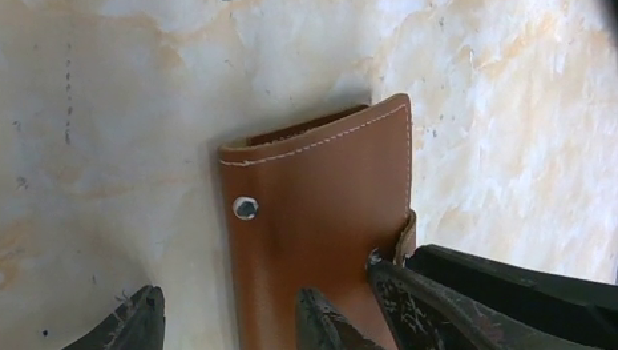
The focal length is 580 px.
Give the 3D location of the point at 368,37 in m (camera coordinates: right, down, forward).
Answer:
(0.019, -0.046, 0.203)

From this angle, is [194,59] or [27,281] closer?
[27,281]

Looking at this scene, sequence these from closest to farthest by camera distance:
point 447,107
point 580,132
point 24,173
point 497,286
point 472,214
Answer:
point 24,173 < point 497,286 < point 447,107 < point 472,214 < point 580,132

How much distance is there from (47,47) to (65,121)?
1.6cm

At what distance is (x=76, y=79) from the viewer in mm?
123

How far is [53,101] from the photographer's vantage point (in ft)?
0.391

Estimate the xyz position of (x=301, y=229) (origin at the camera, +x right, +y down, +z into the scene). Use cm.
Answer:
(-0.3, 1.6, 16.6)

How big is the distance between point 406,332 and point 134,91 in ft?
0.351

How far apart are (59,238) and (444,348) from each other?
4.12 inches

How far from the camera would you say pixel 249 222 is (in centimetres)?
15.5

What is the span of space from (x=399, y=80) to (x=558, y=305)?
0.101m

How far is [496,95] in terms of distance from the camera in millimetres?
287

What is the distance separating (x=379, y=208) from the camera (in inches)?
7.56

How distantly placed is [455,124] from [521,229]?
0.379ft

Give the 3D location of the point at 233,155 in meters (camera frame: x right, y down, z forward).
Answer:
(-0.020, -0.005, 0.150)

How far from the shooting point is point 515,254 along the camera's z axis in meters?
0.345

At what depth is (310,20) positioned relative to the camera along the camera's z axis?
18.0cm

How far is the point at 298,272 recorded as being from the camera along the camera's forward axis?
0.557ft

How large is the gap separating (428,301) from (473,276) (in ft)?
0.073

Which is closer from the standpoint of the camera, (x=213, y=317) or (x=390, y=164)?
(x=213, y=317)

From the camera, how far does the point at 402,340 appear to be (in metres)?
0.181

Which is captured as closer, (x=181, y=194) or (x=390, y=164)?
(x=181, y=194)

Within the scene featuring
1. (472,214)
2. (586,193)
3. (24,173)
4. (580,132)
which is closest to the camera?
(24,173)
